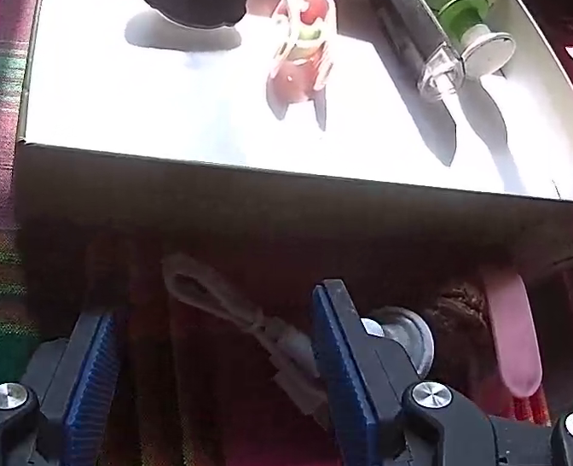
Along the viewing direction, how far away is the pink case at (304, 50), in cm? 18.0 centimetres
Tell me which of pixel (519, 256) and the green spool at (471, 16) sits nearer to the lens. Pixel (519, 256)
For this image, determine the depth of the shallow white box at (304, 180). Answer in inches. 5.0 inches
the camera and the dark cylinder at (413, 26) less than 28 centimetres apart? Yep
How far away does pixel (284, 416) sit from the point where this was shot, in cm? 13.6 centimetres
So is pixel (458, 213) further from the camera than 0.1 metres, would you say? Yep
